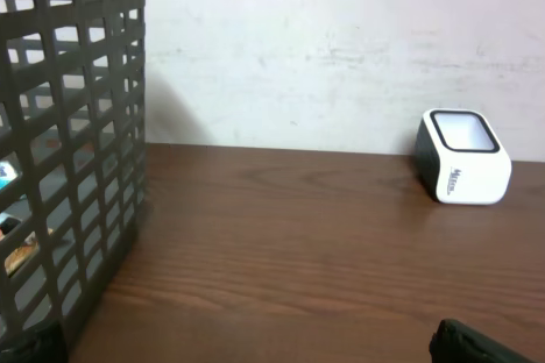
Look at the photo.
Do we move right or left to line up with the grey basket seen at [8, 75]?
Left.
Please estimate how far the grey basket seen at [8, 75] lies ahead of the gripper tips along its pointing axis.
9.2 cm.
